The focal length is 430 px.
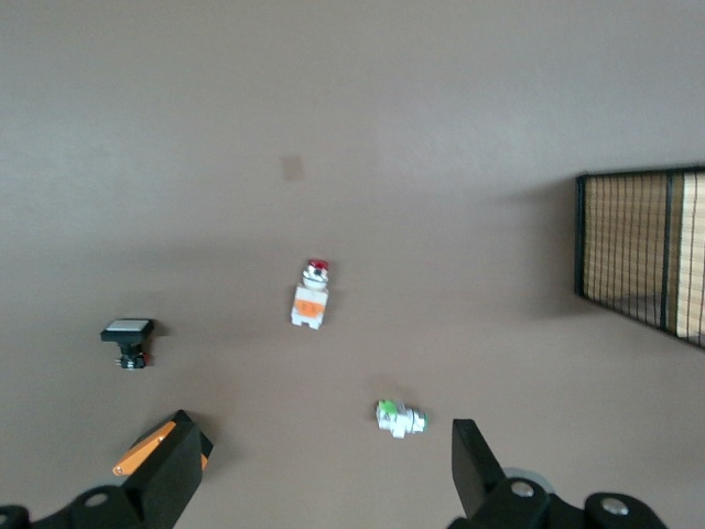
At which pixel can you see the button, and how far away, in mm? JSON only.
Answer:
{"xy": [313, 297], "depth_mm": 515}

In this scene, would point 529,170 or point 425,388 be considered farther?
point 425,388

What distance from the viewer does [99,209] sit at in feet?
1.661

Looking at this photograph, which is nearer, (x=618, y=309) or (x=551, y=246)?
(x=618, y=309)

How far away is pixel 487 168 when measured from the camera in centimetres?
51.7

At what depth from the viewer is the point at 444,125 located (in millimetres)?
505

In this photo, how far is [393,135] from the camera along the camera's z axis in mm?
505

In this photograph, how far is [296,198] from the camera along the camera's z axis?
514 millimetres

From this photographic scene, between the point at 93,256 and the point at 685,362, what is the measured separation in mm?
787

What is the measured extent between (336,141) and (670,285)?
15.01 inches

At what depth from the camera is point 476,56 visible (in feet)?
1.613

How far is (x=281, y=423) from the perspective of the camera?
570 mm

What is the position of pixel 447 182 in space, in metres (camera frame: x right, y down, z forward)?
(0.111, -0.105, 0.518)

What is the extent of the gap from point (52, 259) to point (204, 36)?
1.054ft

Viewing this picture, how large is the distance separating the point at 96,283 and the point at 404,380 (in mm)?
409

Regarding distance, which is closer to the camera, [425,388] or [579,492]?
[425,388]

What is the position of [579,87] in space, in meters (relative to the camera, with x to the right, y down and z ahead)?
(0.266, -0.216, 0.504)

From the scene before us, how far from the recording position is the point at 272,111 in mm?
494
